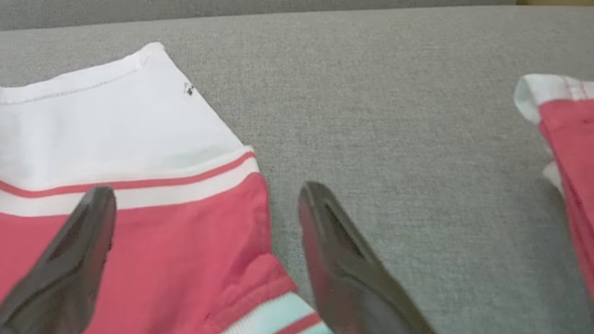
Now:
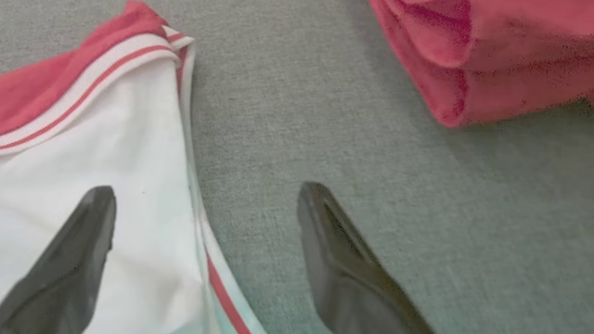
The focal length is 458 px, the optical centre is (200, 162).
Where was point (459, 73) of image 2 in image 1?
out of view
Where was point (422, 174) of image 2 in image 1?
out of view
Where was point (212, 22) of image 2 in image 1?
hidden
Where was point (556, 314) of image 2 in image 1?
out of view
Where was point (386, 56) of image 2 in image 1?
out of view
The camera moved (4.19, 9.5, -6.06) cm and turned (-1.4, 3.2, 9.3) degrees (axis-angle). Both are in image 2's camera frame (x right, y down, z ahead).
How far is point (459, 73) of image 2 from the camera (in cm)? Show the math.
Same point in image 1: out of view, so can't triangulate
Depth by eye ≈ 15.1 cm
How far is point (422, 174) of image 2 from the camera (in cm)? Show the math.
Same point in image 1: out of view, so can't triangulate
Depth by eye ≈ 16.8 cm
